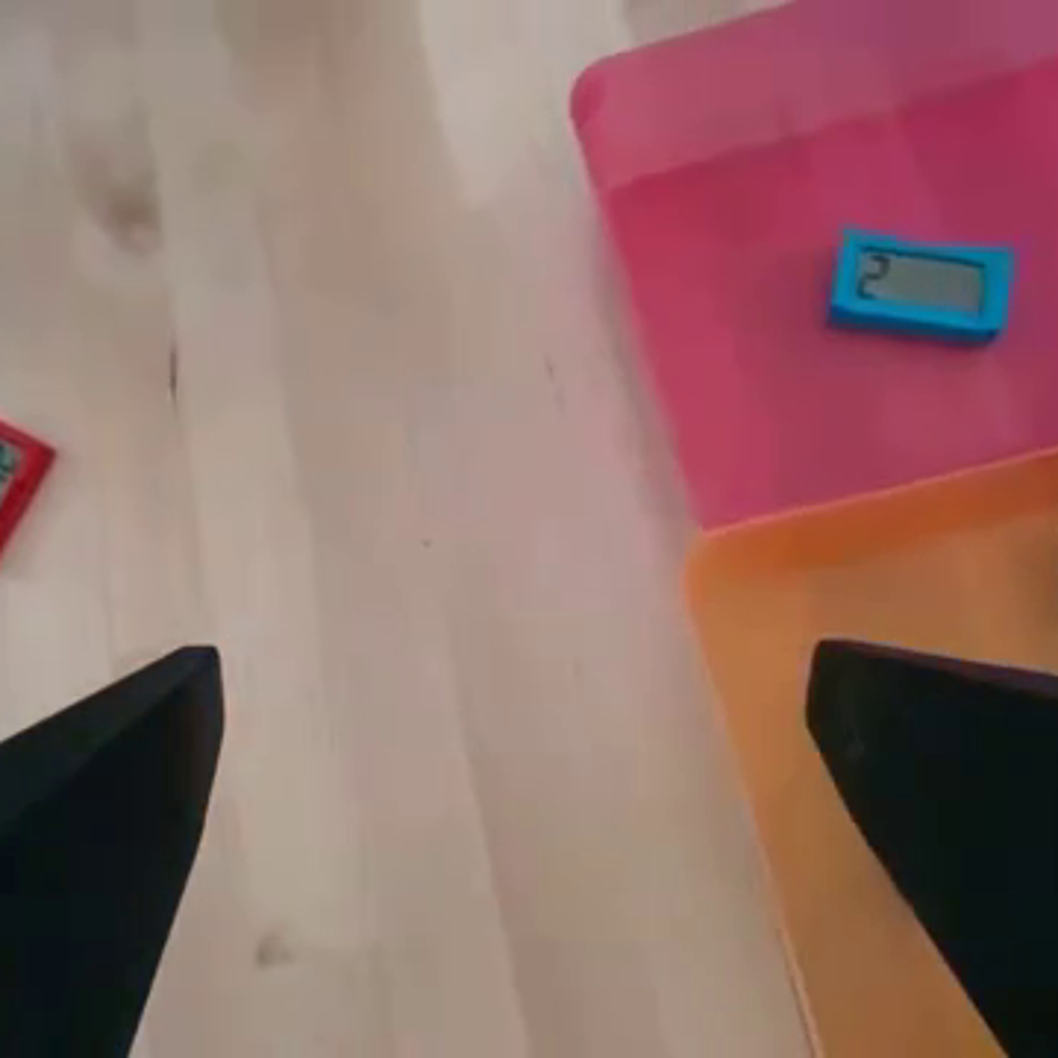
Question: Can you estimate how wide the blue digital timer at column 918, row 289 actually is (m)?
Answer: approx. 0.036 m

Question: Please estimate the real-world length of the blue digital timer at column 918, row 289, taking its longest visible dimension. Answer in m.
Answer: approx. 0.063 m

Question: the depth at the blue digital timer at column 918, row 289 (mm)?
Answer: approx. 367 mm

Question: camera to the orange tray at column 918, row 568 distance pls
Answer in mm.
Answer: approx. 352 mm

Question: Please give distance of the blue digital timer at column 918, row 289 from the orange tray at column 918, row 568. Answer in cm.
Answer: approx. 10.9 cm

